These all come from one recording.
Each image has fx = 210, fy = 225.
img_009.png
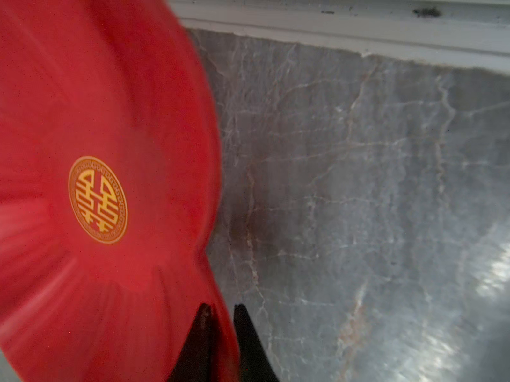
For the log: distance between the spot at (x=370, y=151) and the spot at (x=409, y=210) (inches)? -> Around 1.0 inches, point to point.
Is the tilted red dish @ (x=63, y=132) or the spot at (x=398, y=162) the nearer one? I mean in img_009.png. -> the spot at (x=398, y=162)
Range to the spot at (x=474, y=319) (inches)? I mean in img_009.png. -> Depth: 3.7 inches.
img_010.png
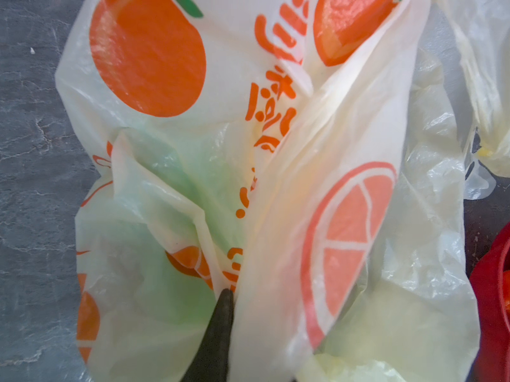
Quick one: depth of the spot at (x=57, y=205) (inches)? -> Estimated at 5.0 inches.
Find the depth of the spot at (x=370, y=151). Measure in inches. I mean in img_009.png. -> Approximately 3.7 inches.
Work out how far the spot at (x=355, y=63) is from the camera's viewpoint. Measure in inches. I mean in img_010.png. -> Estimated at 2.4 inches.
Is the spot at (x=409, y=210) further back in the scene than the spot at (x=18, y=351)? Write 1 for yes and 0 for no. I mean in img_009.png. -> 0
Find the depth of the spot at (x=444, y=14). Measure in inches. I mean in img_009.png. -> I'd estimate 3.3 inches.
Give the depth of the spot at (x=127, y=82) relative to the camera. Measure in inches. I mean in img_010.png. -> 3.2 inches or so.
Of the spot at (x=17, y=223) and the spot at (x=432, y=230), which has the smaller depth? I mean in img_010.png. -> The spot at (x=17, y=223) is closest.
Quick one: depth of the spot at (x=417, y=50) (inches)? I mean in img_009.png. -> 3.4 inches.
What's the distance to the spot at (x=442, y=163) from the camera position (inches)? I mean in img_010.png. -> Maybe 7.1 inches.
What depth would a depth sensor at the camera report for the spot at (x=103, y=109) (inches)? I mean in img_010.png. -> The spot at (x=103, y=109) sits about 3.3 inches away.
